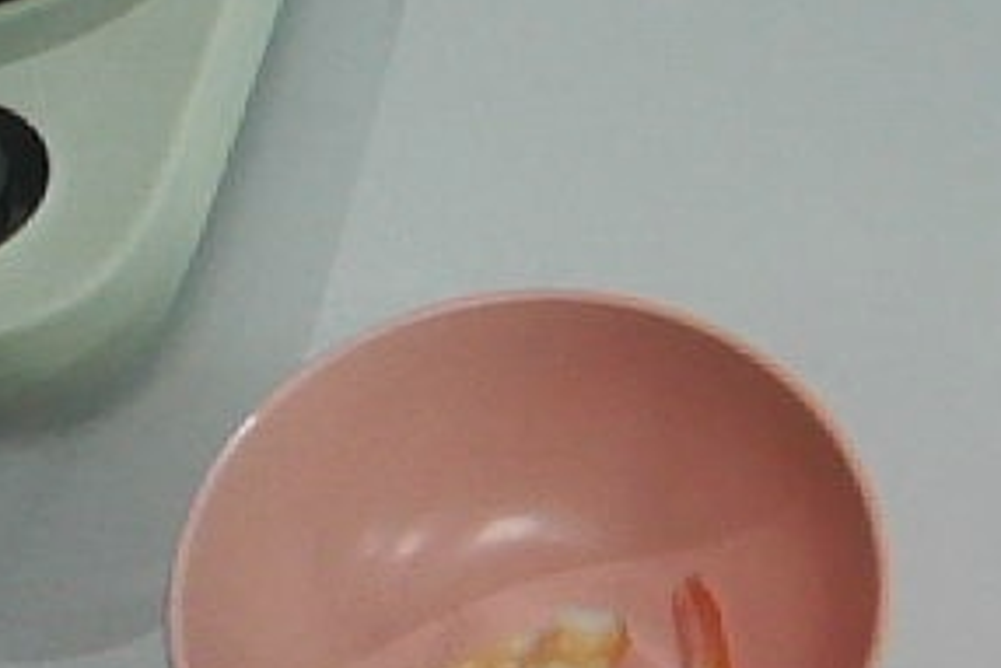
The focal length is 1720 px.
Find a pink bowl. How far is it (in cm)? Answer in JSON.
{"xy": [502, 459], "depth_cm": 37.2}
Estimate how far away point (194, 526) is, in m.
0.327
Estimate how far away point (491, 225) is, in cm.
44.9
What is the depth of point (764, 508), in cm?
36.0
